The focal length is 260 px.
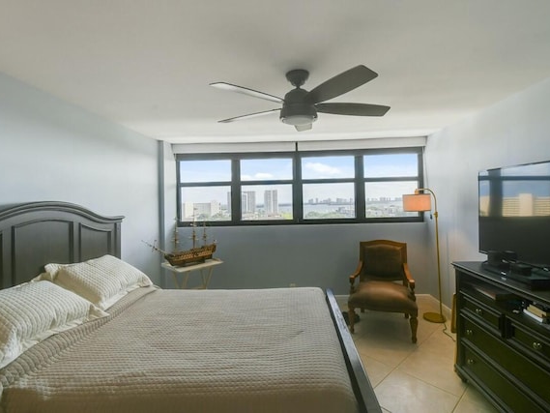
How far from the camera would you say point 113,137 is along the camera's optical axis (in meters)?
2.93

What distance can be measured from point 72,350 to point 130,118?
225cm

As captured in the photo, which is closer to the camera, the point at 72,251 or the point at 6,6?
the point at 6,6

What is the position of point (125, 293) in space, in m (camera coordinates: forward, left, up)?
(2.15, 1.20, -0.70)

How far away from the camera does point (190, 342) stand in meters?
1.49

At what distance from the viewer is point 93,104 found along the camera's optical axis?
2.44 m

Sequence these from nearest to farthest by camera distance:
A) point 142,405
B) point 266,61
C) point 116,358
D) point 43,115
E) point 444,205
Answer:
point 142,405 → point 116,358 → point 266,61 → point 43,115 → point 444,205

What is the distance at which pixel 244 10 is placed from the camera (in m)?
1.24

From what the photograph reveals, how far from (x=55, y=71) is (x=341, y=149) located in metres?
3.23

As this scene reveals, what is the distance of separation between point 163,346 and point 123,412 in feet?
1.26

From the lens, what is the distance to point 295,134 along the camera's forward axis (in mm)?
3561

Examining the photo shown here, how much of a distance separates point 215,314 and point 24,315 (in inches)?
39.3

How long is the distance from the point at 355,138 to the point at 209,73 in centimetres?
258

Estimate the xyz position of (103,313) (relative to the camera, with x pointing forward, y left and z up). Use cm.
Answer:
(177, 113, -71)

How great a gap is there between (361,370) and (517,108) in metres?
2.54

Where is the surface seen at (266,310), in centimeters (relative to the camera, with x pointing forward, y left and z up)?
(190, 6, -75)

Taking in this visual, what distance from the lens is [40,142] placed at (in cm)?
211

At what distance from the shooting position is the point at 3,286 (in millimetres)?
1700

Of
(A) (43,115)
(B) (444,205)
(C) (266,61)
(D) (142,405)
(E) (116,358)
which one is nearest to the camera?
(D) (142,405)

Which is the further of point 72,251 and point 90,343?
point 72,251

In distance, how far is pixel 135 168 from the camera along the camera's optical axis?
3306mm

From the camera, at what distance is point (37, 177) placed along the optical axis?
209 cm

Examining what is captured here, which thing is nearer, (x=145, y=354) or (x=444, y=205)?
(x=145, y=354)
